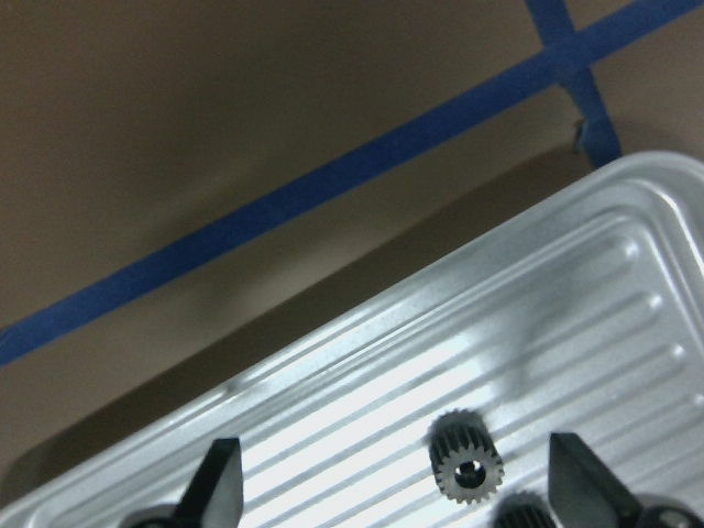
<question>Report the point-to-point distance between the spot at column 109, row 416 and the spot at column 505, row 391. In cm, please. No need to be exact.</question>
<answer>about 13 cm</answer>
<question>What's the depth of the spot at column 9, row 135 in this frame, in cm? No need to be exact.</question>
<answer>about 15 cm</answer>
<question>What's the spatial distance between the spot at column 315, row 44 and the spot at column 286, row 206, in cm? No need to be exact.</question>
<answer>about 5 cm</answer>
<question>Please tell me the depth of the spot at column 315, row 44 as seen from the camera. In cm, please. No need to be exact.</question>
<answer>about 14 cm</answer>
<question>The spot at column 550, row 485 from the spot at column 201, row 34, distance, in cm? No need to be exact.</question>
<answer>about 16 cm</answer>
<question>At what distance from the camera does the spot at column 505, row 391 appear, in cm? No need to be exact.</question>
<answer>about 17 cm</answer>
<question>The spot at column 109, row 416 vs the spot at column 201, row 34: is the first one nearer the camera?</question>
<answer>no</answer>
